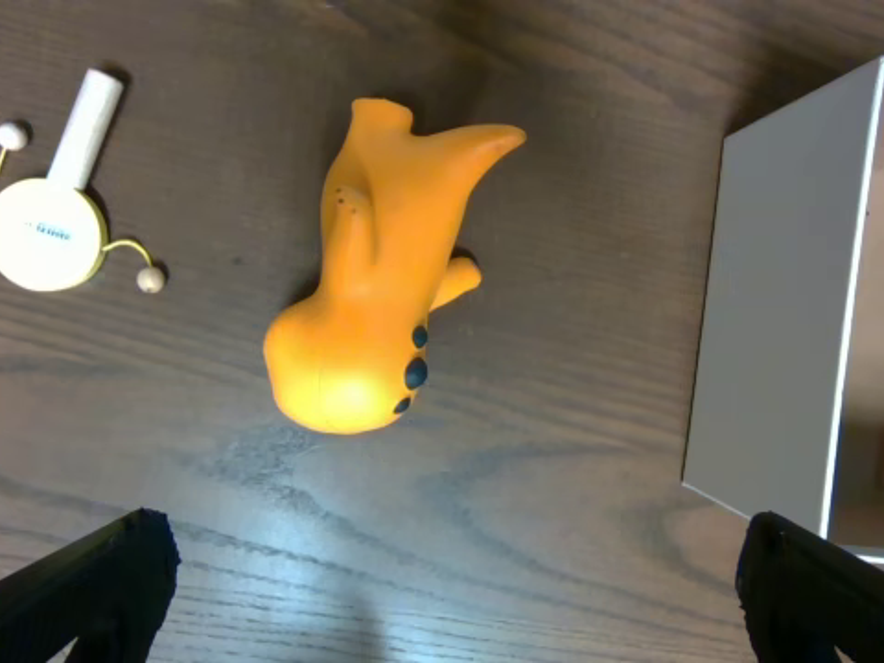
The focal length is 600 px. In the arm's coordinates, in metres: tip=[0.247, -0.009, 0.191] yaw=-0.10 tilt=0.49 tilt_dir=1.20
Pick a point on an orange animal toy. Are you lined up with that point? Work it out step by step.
Orange animal toy: at (347, 337)
Going straight down, the gripper lands at: (393, 418)
Error right in the image ≈ -0.018 m
Error up in the image ≈ 0.033 m
Image right, in the arm's axes = (cos(yaw), sin(yaw)) = (cos(-0.10), sin(-0.10)) = (0.995, -0.100)
Image up, in the arm's axes = (-sin(yaw), cos(yaw)) = (0.100, 0.995)
Move = error right × image right + error up × image up = -0.018 × (0.995, -0.100) + 0.033 × (0.100, 0.995) = (-0.015, 0.035) m
New position = tip + move = (0.247, -0.009) + (-0.015, 0.035) = (0.232, 0.026) m
Length of the move = √((-0.015)² + 0.035²) = 0.038 m
Lined up (within 0.02 m)? 0.038 ≥ 0.02, so no
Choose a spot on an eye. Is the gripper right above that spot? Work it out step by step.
Eye: at (417, 369)
Going straight down, the gripper lands at: (393, 418)
Error right in the image ≈ 0.009 m
Error up in the image ≈ 0.021 m
Image right, in the arm's axes = (cos(yaw), sin(yaw)) = (cos(-0.10), sin(-0.10)) = (0.995, -0.100)
Image up, in the arm's axes = (-sin(yaw), cos(yaw)) = (0.100, 0.995)
Move = error right × image right + error up × image up = 0.009 × (0.995, -0.100) + 0.021 × (0.100, 0.995) = (0.011, 0.020) m
New position = tip + move = (0.247, -0.009) + (0.011, 0.020) = (0.258, 0.011) m
Length of the move = √(0.011² + 0.020²) = 0.023 m
Lined up (within 0.02 m)? 0.023 ≥ 0.02, so no
